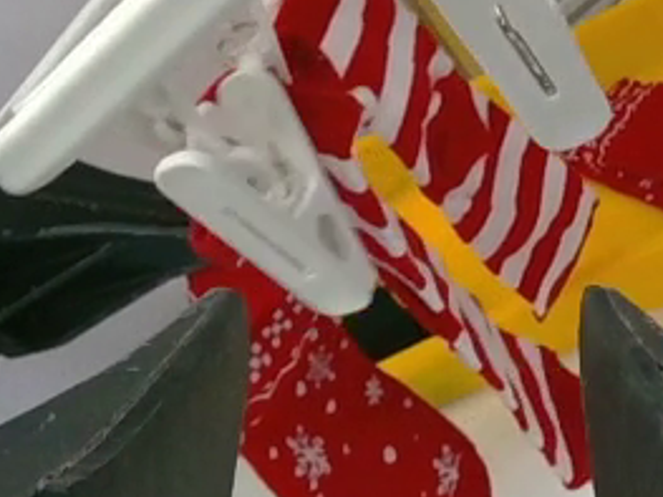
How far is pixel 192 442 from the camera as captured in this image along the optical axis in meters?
0.114

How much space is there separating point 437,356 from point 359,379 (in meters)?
0.248

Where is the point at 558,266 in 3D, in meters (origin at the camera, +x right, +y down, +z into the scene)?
(0.087, 0.007, 0.371)

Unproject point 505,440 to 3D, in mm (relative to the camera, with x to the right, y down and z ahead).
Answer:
(104, 113, 587)

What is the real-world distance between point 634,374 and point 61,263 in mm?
227

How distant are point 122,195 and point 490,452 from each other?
1.156ft

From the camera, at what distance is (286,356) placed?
326mm

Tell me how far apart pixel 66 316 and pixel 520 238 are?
0.512 ft

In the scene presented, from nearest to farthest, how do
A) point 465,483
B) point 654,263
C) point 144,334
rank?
point 465,483
point 654,263
point 144,334

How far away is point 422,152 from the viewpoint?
31.6 centimetres

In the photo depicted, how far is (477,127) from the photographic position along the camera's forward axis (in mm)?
327

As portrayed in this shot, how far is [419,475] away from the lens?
1.221 ft

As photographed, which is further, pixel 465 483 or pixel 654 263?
pixel 654 263

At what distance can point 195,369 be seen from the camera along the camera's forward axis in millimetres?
114

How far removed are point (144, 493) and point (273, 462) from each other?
243mm

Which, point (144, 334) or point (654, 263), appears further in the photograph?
point (144, 334)

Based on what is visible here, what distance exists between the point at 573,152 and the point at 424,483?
1.233ft

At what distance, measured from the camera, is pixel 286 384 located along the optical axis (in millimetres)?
329

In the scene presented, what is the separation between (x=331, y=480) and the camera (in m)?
0.348

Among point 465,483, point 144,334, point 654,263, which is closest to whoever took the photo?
point 465,483

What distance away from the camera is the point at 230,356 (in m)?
0.135

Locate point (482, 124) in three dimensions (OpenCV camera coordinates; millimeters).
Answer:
(51, -42, 328)
